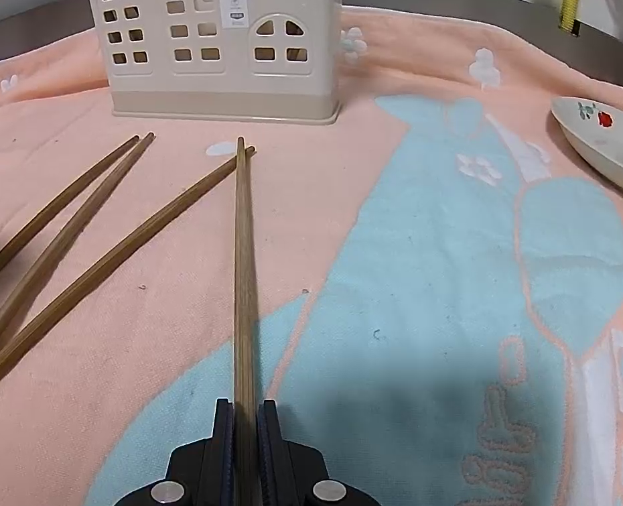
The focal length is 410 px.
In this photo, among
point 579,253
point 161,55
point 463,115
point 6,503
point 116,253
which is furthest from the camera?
point 463,115

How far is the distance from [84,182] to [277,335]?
0.552 ft

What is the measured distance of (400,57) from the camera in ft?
1.268

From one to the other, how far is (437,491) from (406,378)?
0.042 m

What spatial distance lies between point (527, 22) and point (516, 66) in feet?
0.185

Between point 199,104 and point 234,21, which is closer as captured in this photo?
point 234,21

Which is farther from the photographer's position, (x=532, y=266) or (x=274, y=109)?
(x=274, y=109)

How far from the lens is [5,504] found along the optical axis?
0.086 meters

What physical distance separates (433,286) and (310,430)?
84 millimetres

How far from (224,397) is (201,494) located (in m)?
0.059

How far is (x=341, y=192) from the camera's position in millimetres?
225

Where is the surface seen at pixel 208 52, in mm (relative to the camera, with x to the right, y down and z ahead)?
(-67, -146, 266)

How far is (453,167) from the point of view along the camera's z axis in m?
0.259

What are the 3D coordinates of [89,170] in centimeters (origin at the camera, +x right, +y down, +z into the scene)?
(-14.0, -5.8, 23.6)

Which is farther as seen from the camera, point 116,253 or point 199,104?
point 199,104

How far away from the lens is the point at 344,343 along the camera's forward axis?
0.148 metres

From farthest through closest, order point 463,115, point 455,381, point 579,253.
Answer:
point 463,115 → point 579,253 → point 455,381

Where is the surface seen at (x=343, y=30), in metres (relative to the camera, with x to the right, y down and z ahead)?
(0.041, -0.226, 0.376)

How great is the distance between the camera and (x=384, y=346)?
0.484ft

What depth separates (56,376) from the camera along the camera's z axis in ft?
0.414

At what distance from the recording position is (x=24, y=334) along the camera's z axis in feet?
0.441

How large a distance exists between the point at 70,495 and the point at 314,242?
0.475 feet

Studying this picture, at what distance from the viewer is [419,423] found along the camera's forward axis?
4.90 inches
